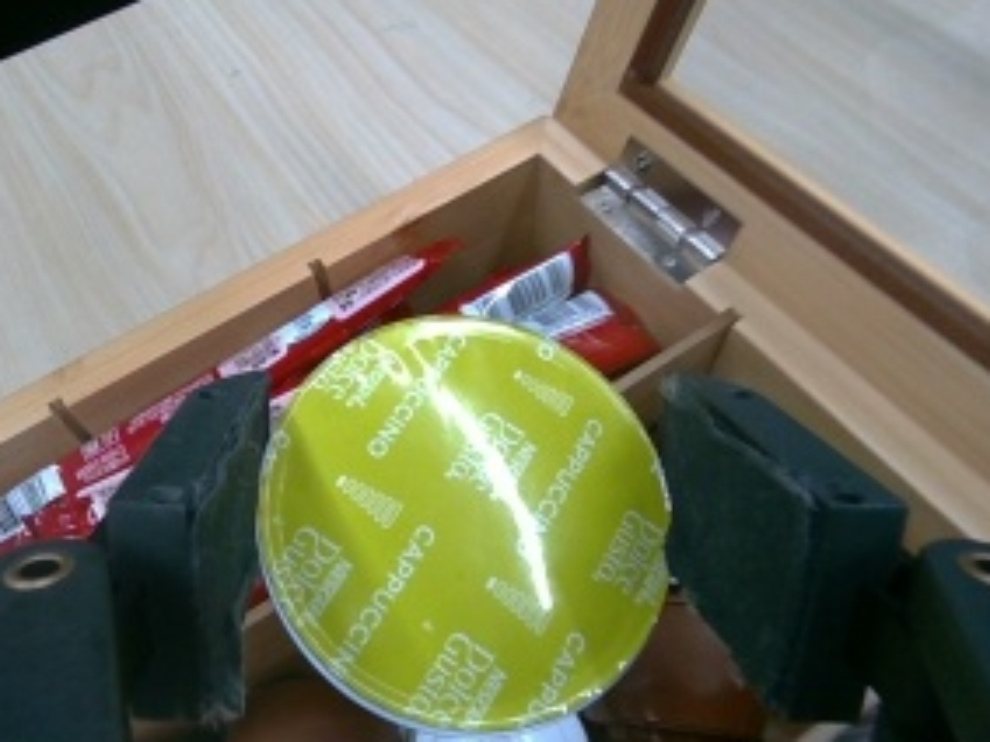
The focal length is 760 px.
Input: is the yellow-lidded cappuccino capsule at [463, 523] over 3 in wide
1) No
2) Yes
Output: 1
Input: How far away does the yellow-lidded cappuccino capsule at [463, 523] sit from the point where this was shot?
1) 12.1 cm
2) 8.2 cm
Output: 2
